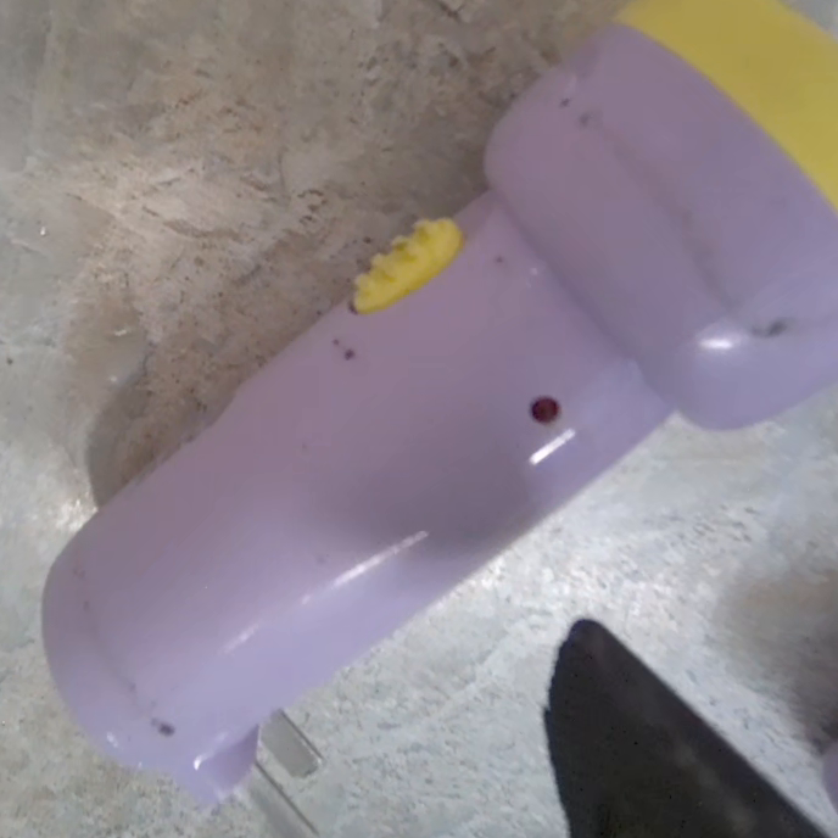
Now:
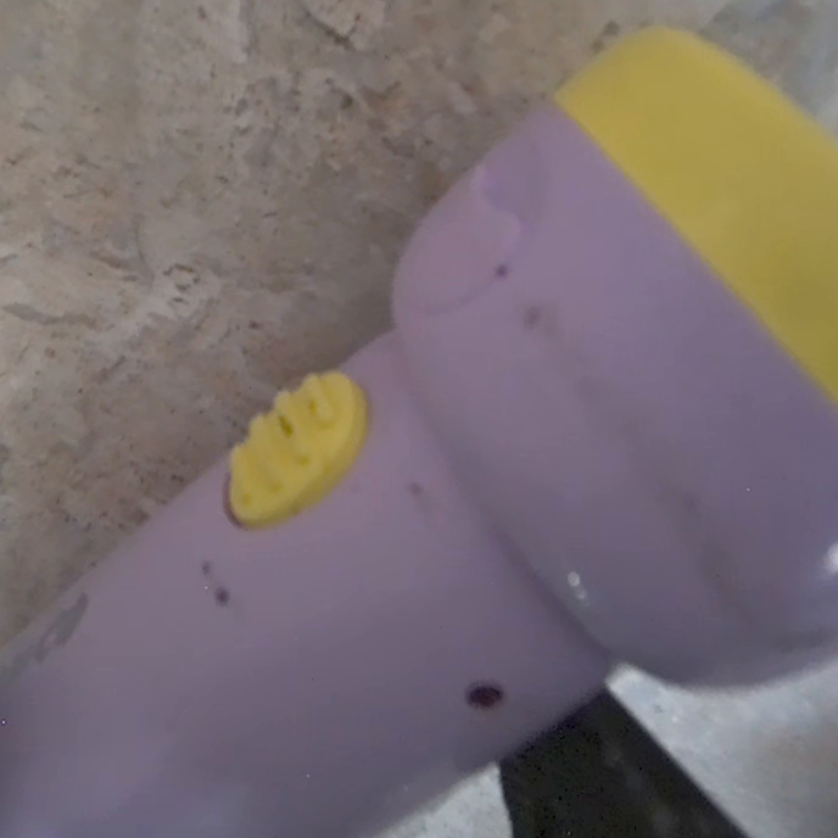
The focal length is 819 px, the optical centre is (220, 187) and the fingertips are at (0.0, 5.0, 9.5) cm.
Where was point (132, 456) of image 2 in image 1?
[258, 350]
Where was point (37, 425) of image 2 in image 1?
[181, 324]
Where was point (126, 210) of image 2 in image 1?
[273, 143]
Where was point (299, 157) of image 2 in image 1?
[413, 104]
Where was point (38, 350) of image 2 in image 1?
[189, 259]
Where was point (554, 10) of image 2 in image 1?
out of view
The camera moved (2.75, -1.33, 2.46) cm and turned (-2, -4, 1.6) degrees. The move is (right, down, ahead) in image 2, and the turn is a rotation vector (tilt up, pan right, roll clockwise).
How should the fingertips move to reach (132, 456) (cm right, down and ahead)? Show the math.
Match in image 1: (258, 350)
Lens distortion: small
Corrected for the turn = (258, 350) rotated by (2, 4, -1.6) degrees = (319, 319)
Parallax in x = 319 - 132 = 187 px
Pixels from centre = 319 - 220 = 99 px
Depth = (focal length × move right - pixels from centre × move ahead) / parallax = (819 × 2.75 - 99 × 2.46) / 187 = (2252.25 - 243.54) / 187 = 2008.71 / 187 = 10.7 cm
Right of the camera ≈ -1.1 cm
Down from the camera ≈ 3.3 cm
From the fingertips = (right, down, depth) - fingertips = (-1.1, 3.3, 10.7) - (0.0, 5.0, 9.5) = (-1.1, -1.7, 1.2) cm
Would the fingertips close on that exact spot? no
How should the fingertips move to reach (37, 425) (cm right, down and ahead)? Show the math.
Match in image 1: (181, 324)
Lens distortion: small
Corrected for the turn = (181, 324) rotated by (2, 4, -1.6) degrees = (242, 295)
Parallax in x = 242 - 37 = 205 px
Pixels from centre = 242 - 220 = 22 px
Depth = (focal length × move right - pixels from centre × move ahead) / parallax = (819 × 2.75 - 22 × 2.46) / 205 = (2252.25 - 54.12) / 205 = 2198.13 / 205 = 10.7 cm
Right of the camera ≈ -2.4 cm
Down from the camera ≈ 2.9 cm
From the fingertips = (right, down, depth) - fingertips = (-2.4, 2.9, 10.7) - (0.0, 5.0, 9.5) = (-2.4, -2.1, 1.2) cm
Would the fingertips close on that exact spot? no
